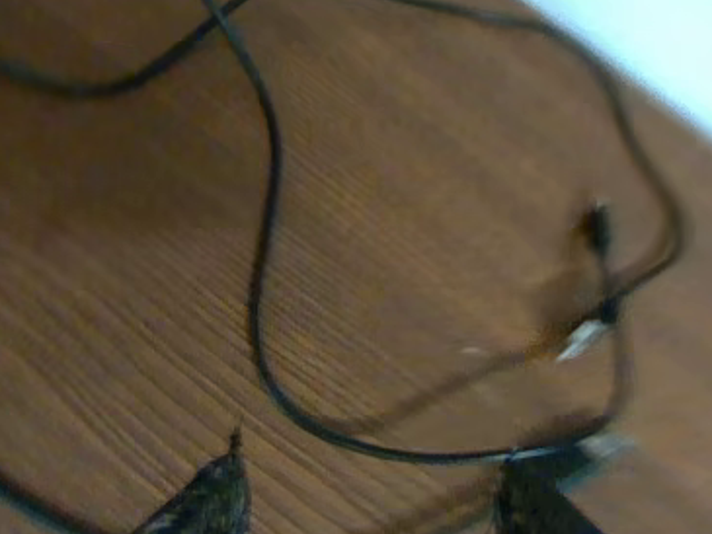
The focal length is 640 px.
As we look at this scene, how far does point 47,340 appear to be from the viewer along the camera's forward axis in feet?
0.648

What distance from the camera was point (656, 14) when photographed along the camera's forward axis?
25.8cm

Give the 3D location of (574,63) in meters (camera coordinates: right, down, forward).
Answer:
(0.099, -0.092, 0.281)

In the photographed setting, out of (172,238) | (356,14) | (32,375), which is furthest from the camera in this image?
(356,14)

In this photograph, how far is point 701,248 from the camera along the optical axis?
0.850 feet

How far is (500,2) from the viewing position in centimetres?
28.5

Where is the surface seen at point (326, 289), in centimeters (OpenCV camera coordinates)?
(-1.0, 0.8, 22.1)

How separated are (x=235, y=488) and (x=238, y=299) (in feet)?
0.441

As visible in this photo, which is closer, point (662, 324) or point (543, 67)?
point (662, 324)

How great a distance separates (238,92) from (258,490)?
5.62 inches

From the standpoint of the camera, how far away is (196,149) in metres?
0.230

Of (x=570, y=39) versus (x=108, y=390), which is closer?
(x=108, y=390)

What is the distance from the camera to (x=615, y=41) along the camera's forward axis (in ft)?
0.899

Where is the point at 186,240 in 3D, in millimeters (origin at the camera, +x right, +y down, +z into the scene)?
(-57, -9, 217)

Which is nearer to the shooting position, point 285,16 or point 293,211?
point 293,211

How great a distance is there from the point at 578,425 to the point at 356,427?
3.16 inches

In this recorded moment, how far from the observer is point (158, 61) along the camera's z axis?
0.237m

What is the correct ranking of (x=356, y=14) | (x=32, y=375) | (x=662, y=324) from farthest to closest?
(x=356, y=14)
(x=662, y=324)
(x=32, y=375)

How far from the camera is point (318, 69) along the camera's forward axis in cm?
25.2

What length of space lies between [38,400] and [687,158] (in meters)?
0.271

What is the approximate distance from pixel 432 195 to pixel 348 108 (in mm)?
48

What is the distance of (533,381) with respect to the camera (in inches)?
8.81

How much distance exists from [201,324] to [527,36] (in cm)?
19.1
